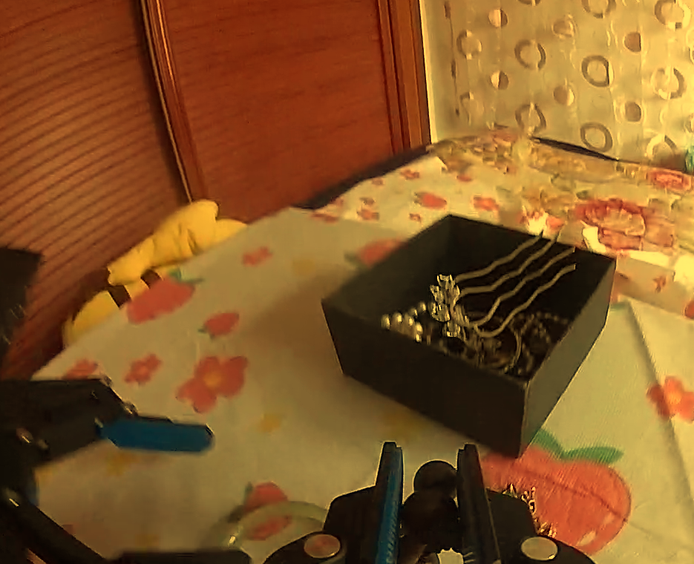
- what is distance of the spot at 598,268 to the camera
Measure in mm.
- About 247 millimetres.
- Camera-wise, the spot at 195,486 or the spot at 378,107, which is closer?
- It's the spot at 195,486.
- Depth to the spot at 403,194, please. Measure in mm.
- 1059 millimetres, roughly.
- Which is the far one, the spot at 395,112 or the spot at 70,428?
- The more distant is the spot at 395,112.
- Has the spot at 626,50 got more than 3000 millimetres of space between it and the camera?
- No
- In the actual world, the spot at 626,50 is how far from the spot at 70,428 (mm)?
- They're about 2099 millimetres apart.
